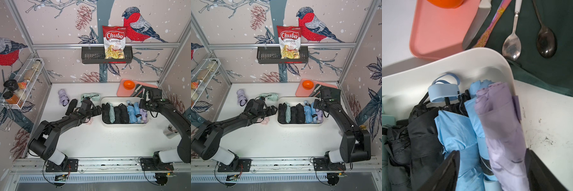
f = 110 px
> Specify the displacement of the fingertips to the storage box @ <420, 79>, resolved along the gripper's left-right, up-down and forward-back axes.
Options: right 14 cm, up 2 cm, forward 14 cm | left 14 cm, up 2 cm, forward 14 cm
left 14 cm, up 2 cm, forward 14 cm
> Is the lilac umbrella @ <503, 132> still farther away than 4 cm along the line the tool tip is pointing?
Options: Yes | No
No
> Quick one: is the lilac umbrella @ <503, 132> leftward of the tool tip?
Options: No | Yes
No
